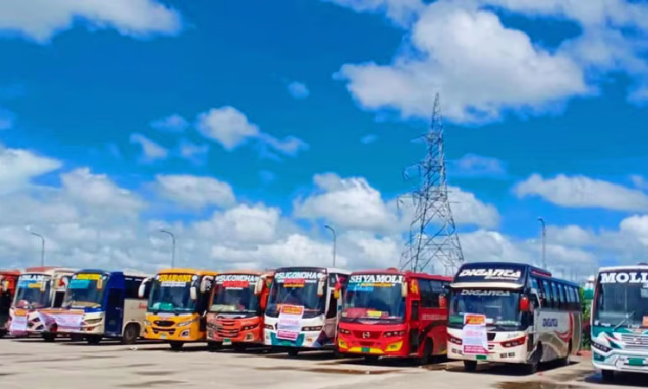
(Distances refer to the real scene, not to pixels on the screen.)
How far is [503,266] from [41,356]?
47.8ft

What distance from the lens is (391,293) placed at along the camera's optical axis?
24.3 meters

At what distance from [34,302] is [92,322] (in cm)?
358

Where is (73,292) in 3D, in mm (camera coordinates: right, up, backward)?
(-10196, -3984, -31656)

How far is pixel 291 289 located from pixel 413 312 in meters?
4.72

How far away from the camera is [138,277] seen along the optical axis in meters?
33.3

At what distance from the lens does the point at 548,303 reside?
24.4 m

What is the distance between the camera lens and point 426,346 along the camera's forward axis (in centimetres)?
2512

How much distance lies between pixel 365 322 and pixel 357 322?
0.25m

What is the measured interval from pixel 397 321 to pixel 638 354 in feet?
23.8

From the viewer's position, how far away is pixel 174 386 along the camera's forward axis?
16703 millimetres

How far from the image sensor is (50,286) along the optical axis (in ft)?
108

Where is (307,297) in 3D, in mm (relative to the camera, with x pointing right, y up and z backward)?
(-573, -3513, -26516)

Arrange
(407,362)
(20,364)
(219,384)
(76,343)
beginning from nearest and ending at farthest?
(219,384) → (20,364) → (407,362) → (76,343)

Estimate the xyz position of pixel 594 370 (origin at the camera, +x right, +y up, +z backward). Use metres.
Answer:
(8.70, -5.64, -25.02)

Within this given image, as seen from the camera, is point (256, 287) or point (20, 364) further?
point (256, 287)

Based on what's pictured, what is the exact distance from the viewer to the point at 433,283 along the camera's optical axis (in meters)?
26.7

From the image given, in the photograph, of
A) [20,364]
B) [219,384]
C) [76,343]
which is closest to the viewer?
[219,384]

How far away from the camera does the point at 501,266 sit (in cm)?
2270

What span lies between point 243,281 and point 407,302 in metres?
7.36

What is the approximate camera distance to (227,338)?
28094 mm

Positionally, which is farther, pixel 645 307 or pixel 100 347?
pixel 100 347
